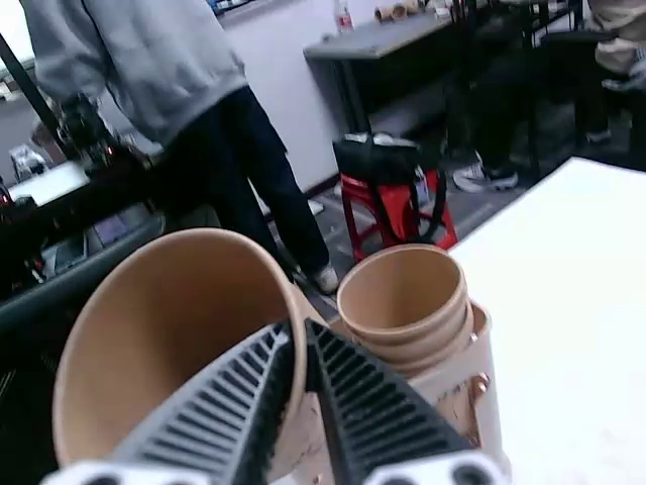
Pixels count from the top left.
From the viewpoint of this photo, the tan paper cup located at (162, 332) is 17.3 centimeters away.
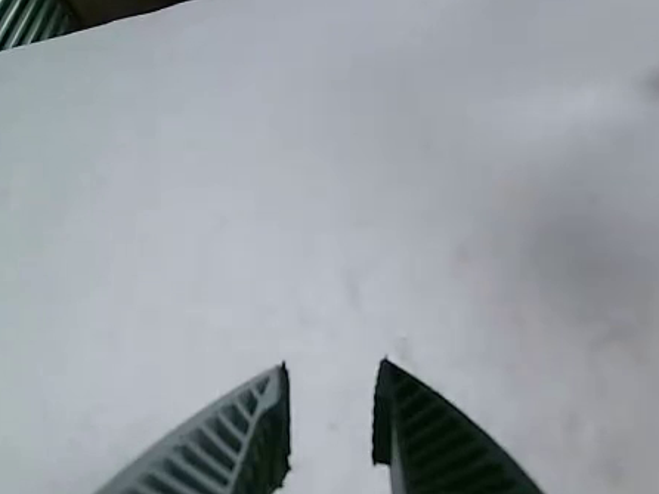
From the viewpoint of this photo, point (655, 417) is 20.1 centimeters away.
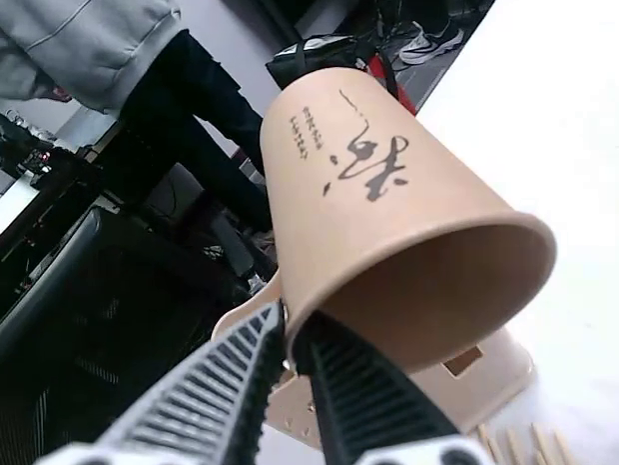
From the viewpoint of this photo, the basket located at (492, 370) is 31.3 centimeters away.
